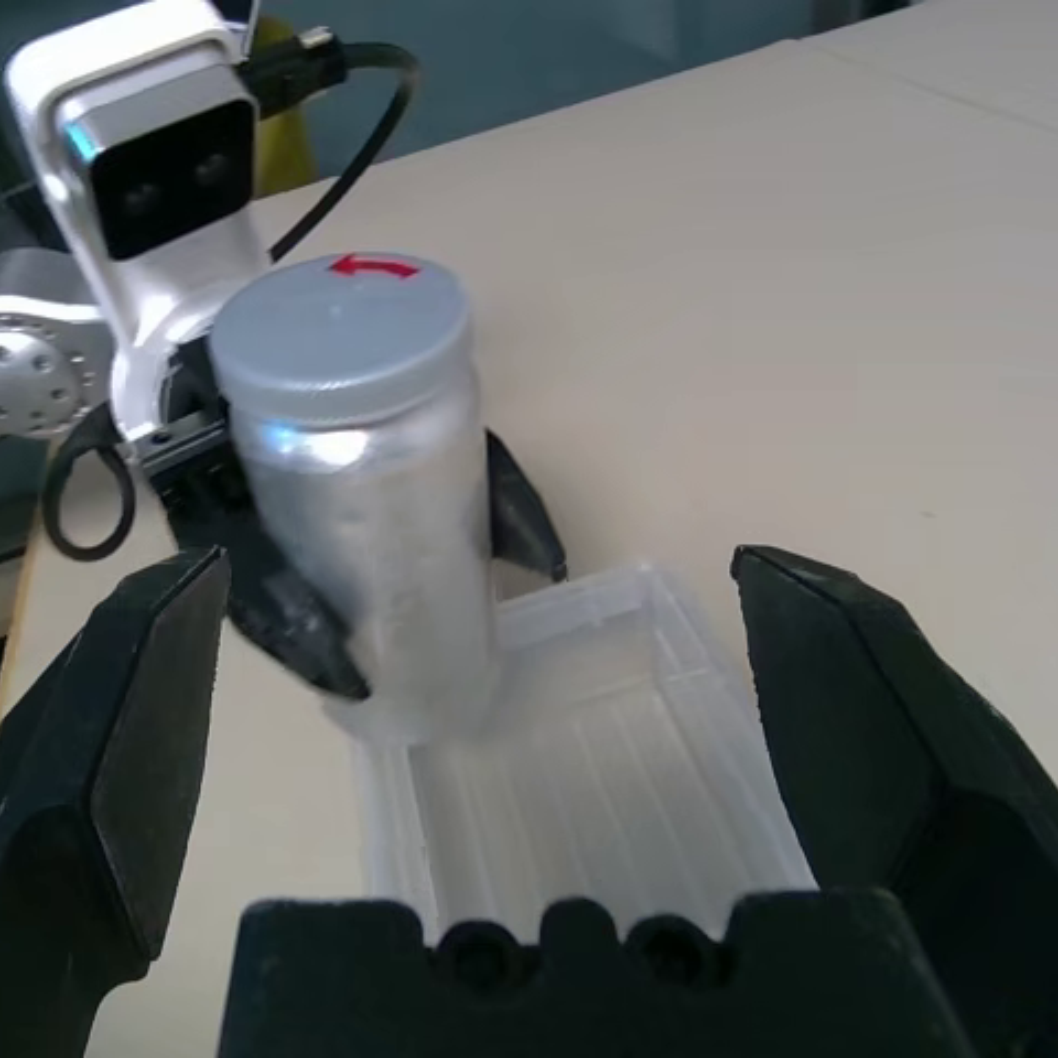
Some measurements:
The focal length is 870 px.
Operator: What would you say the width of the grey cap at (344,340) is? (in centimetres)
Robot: I'd say 5 centimetres.
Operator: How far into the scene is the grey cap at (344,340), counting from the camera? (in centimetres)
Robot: 16 centimetres or so.
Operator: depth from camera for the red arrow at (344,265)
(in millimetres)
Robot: It's 173 millimetres away.
